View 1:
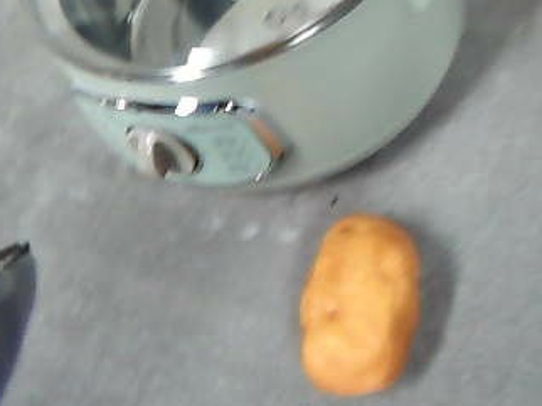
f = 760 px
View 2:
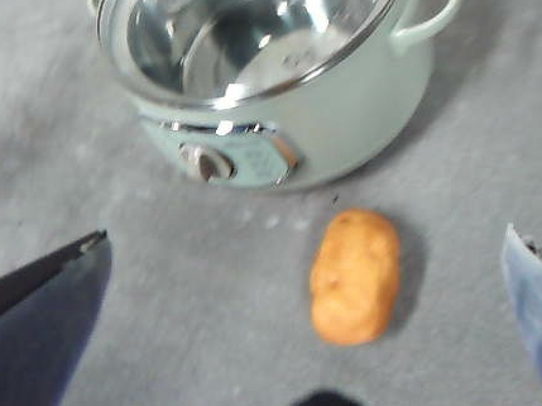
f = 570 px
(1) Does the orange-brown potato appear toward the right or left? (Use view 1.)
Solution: Right
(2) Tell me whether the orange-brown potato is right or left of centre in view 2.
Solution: Right
